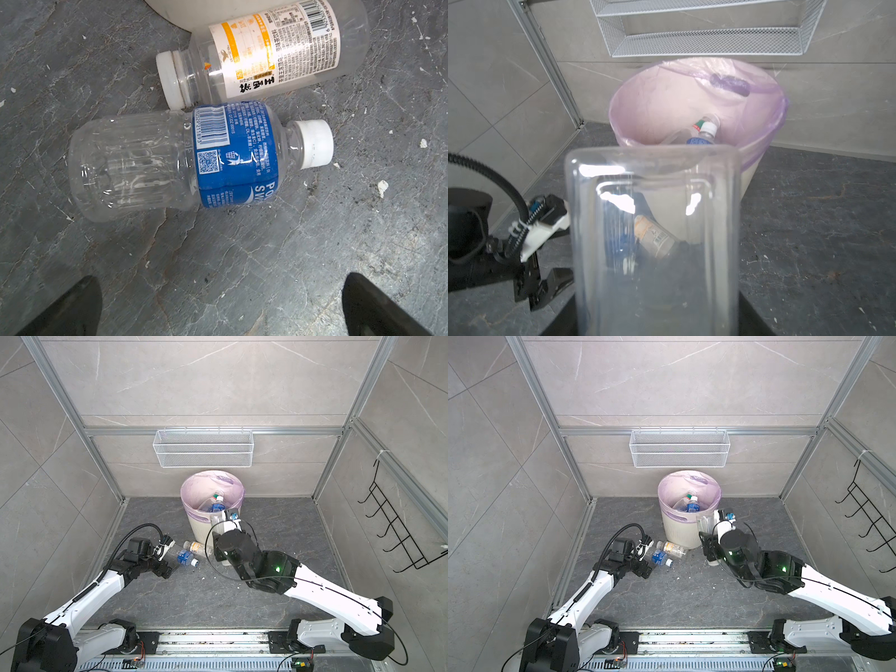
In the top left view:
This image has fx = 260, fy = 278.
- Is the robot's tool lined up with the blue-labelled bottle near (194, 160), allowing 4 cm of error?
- Yes
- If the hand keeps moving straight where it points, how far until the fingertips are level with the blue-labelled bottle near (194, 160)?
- About 6.4 cm, forward only.
